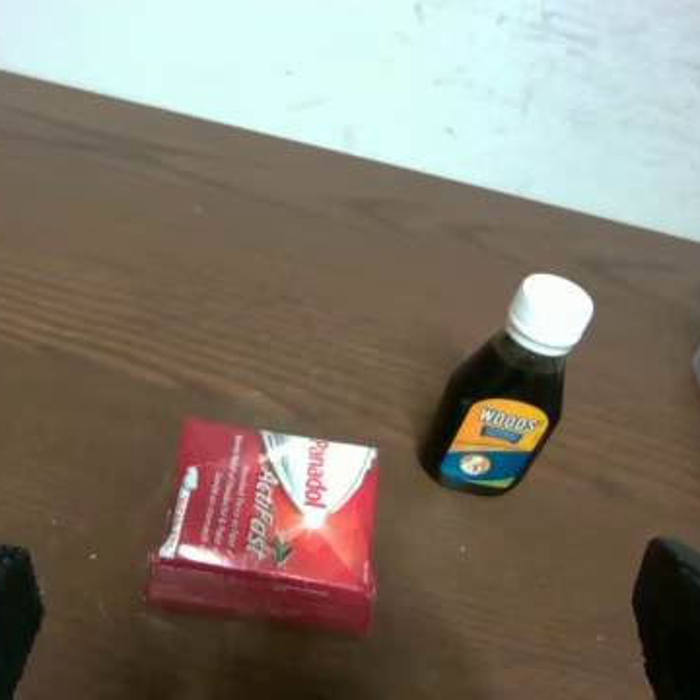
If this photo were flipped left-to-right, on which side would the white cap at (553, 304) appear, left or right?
Left

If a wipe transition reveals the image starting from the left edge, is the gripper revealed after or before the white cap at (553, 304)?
Before

